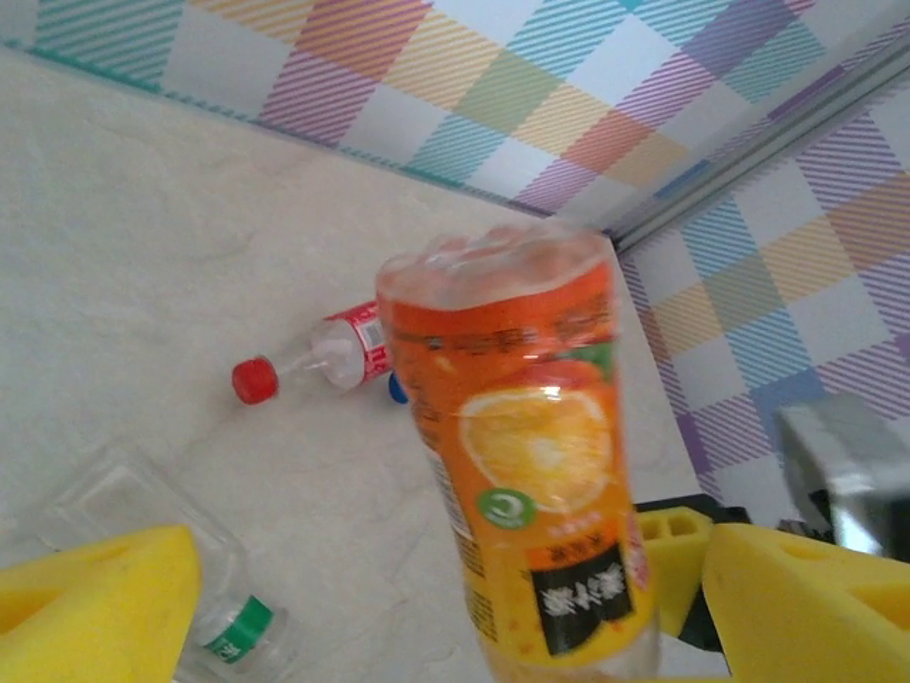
To point right at the orange bottle @ 501,320, I need to shift 0.5 in to the right and 0.8 in up.
The arm's lateral step to align the jaws with the pink-labelled bottle @ 343,349 is 3.0 in to the left.
Measured along the approach axis, the fingertips are short of the orange bottle @ 501,320 by 1.9 in.
The along-axis distance from the fingertips to the pink-labelled bottle @ 343,349 works out to 11.7 in.
